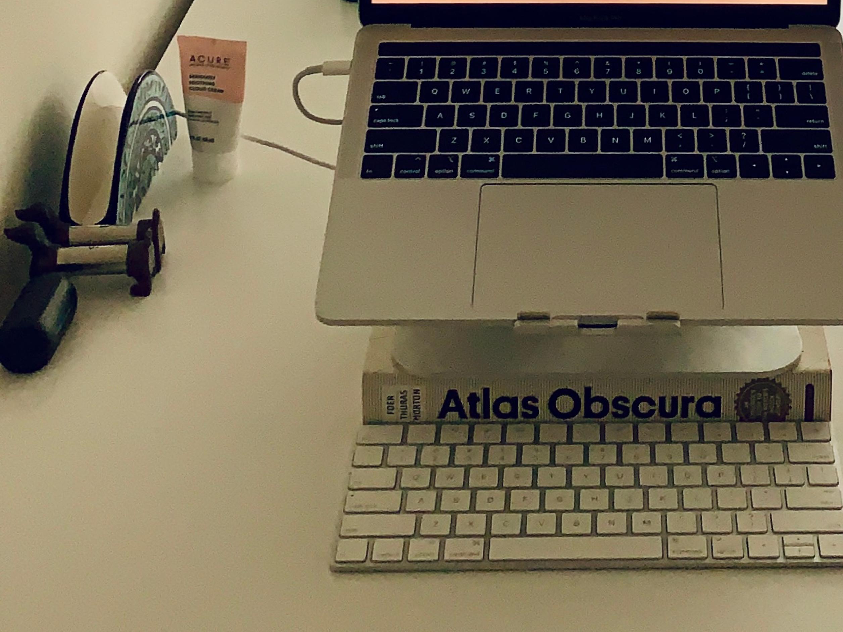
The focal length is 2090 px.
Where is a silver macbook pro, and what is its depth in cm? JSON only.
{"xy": [601, 21], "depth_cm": 132.9}
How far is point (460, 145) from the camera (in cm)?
125.2
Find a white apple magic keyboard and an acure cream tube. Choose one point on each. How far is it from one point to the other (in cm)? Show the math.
White apple magic keyboard: at (592, 495), depth ≈ 115.2 cm
Acure cream tube: at (213, 103), depth ≈ 137.7 cm
Gap in the image plane ≈ 33.2 cm
Depth gap = 137.7 - 115.2 = 22.5 cm
Distance = √(gap in the image plane² + depth gap²) = √(33.2² + 22.5²) = 40.1 cm
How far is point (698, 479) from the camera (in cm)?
116.4
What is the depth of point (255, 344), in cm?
125.7
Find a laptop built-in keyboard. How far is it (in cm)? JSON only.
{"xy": [597, 111], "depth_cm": 127.4}
